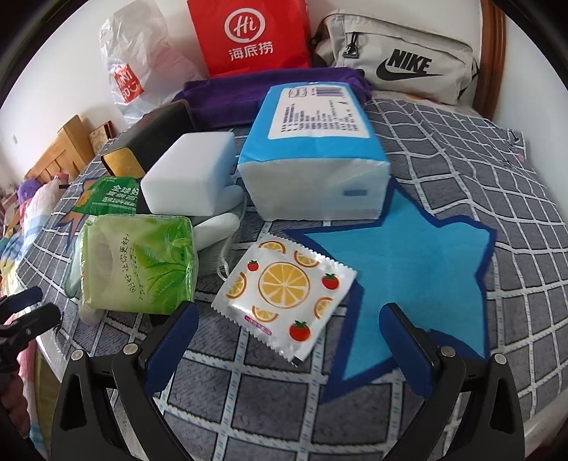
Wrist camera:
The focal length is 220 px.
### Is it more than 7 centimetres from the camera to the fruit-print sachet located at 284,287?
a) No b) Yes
b

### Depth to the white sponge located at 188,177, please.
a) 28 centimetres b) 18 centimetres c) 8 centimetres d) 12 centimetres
d

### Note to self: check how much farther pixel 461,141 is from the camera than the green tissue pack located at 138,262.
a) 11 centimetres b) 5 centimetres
a

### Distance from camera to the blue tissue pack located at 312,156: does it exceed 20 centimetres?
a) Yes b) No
b

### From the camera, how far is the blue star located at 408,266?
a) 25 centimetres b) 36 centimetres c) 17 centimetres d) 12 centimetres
d

